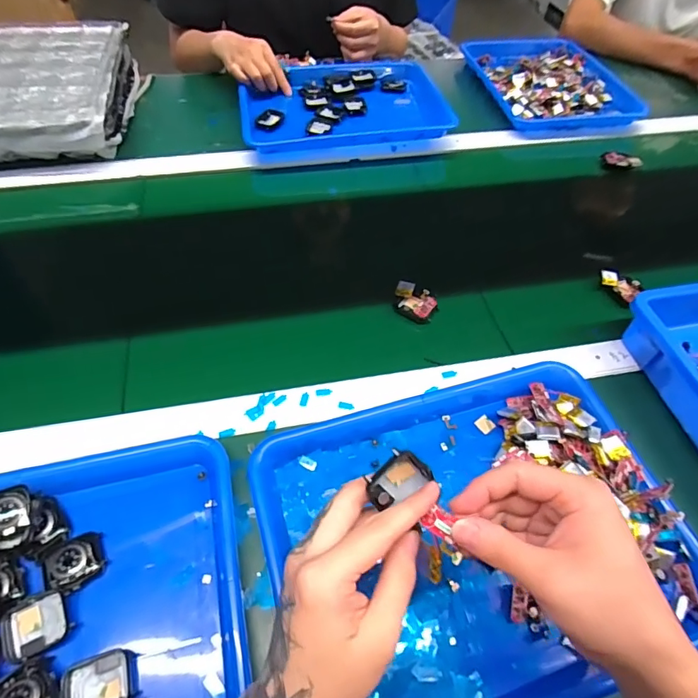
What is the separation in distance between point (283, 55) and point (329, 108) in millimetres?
202

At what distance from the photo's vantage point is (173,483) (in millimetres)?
398

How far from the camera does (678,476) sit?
421 millimetres

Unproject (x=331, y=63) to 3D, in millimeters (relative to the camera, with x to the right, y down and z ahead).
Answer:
(-32, -525, 838)

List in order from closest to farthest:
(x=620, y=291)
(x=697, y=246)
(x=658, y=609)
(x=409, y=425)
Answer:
(x=658, y=609), (x=409, y=425), (x=620, y=291), (x=697, y=246)

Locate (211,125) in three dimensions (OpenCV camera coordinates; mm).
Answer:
(-221, -360, 735)

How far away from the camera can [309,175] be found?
704 mm

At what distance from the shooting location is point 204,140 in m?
0.716

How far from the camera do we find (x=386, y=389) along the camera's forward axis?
0.473 m

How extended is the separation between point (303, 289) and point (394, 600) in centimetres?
95.8

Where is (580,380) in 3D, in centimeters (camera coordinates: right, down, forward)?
(22.6, 3.1, 44.6)

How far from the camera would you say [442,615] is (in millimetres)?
349

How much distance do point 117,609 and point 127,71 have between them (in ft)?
2.634

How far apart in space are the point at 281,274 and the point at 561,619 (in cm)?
99.7

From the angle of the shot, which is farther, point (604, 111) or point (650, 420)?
point (604, 111)

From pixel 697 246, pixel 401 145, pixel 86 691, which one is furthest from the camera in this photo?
pixel 697 246

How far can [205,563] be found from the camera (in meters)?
0.365

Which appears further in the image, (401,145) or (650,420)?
(401,145)

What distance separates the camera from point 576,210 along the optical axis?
4.043 ft

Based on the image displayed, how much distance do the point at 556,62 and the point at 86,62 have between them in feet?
2.696

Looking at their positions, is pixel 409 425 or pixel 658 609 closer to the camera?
pixel 658 609

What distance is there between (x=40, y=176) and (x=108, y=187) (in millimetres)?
94

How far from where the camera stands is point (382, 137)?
2.350ft
